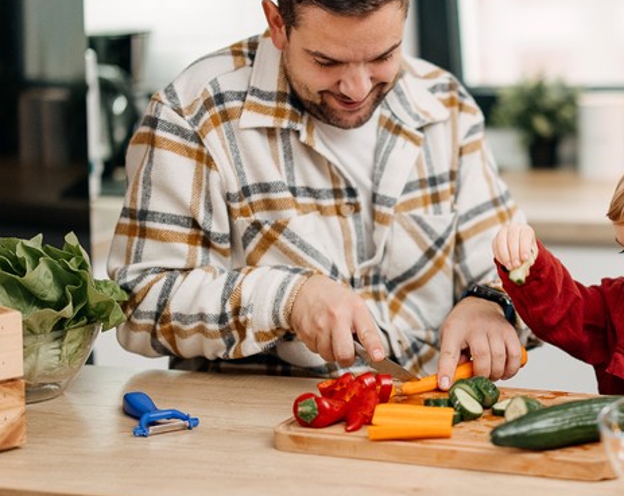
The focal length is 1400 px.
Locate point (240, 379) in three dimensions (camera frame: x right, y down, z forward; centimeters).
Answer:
(-11, 21, 223)

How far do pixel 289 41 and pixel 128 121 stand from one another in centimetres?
191

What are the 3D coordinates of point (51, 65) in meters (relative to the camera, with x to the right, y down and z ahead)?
(-0.50, -0.35, 2.69)

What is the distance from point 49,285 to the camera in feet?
6.75

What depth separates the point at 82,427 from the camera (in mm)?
1982

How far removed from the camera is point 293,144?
7.78ft

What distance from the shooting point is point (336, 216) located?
7.87 feet

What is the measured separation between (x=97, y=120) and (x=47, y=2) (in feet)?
4.92

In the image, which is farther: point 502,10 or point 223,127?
point 502,10

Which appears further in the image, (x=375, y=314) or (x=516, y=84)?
(x=516, y=84)

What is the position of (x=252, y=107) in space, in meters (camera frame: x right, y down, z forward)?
(-0.10, -0.24, 2.35)

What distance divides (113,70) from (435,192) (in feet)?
6.09

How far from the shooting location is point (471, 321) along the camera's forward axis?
86.8 inches

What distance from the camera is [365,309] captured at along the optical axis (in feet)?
6.73

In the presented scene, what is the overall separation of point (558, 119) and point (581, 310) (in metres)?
2.23

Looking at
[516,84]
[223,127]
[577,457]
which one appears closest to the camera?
[577,457]

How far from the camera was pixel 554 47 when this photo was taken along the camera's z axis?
172 inches

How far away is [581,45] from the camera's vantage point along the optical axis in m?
4.33

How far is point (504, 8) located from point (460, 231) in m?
2.09

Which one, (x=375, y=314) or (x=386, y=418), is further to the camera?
(x=375, y=314)

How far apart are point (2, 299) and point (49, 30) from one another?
777mm

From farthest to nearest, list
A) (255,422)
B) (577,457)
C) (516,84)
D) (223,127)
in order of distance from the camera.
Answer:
(516,84) > (223,127) > (255,422) > (577,457)

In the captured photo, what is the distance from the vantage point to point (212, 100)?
2359 millimetres
